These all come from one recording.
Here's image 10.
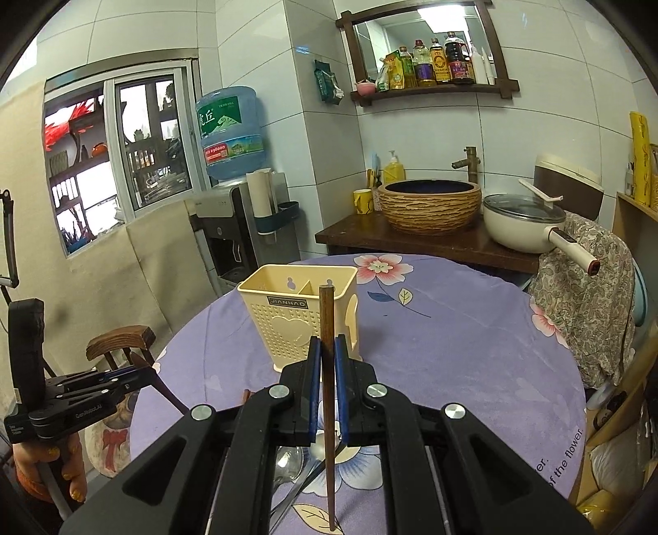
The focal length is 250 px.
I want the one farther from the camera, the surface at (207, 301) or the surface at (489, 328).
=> The surface at (207, 301), by depth.
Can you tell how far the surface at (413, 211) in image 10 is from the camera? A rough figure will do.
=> Roughly 29 in from the viewpoint.
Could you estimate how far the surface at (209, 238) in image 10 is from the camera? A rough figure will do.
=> The camera is 41 in from the surface at (209, 238) in image 10.
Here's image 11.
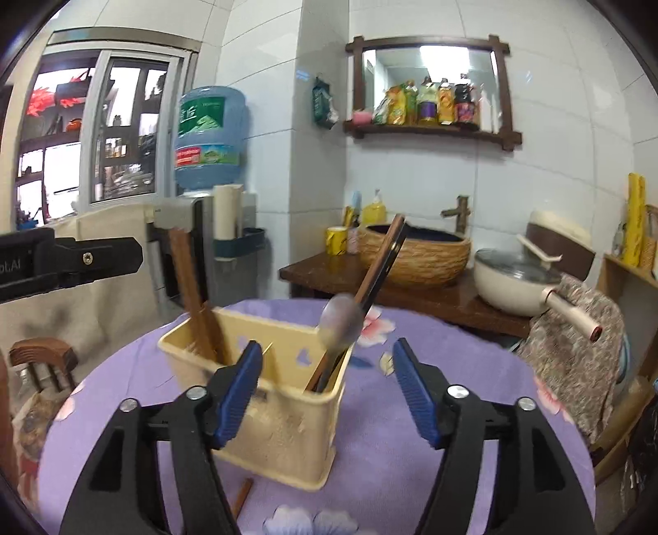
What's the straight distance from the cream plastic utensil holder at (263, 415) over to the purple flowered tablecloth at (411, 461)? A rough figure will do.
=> I get 7 in.
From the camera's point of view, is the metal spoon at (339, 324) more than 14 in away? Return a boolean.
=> False
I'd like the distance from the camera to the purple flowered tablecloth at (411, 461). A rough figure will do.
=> The purple flowered tablecloth at (411, 461) sits about 8 in away.
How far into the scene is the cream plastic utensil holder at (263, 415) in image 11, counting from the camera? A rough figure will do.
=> The depth is 6 in.
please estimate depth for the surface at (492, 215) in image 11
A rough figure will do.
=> The camera is 33 in from the surface at (492, 215) in image 11.
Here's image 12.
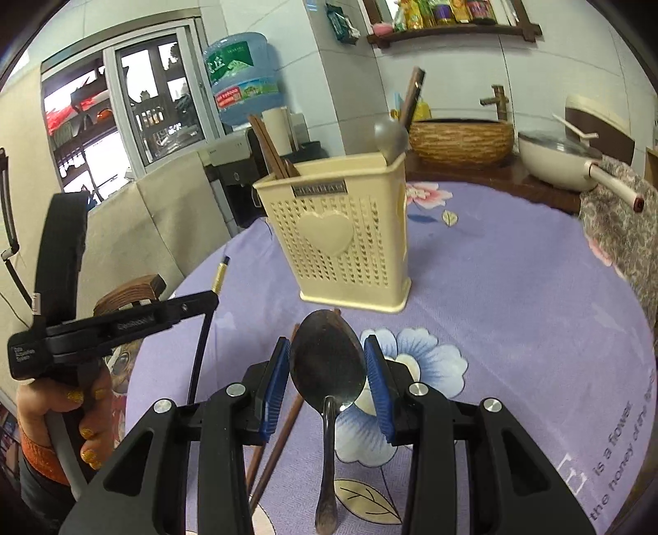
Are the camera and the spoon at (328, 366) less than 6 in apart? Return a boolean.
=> True
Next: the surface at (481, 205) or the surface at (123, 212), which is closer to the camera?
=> Closer: the surface at (481, 205)
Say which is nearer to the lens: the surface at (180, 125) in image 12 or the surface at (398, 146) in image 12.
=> Looks like the surface at (398, 146) in image 12.
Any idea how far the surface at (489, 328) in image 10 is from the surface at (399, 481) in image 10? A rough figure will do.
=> Somewhere around 16 in.
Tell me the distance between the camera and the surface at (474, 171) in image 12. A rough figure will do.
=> Somewhere near 23 in.
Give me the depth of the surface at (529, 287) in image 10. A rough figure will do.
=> Close to 22 in.
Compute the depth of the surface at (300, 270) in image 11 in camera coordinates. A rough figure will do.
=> 33 in or so.
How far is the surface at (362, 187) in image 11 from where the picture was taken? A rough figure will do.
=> Around 43 in.
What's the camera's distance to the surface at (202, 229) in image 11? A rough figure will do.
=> The camera is 28 in from the surface at (202, 229) in image 11.
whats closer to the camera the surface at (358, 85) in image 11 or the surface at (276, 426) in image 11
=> That would be the surface at (276, 426) in image 11.
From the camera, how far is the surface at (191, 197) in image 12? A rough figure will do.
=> Approximately 36 in.
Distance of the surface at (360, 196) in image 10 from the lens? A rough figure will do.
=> Roughly 43 in from the viewpoint.
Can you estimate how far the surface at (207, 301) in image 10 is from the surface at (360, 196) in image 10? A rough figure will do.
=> It comes to 35 in.
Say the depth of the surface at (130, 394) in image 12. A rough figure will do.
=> That's 9 in.
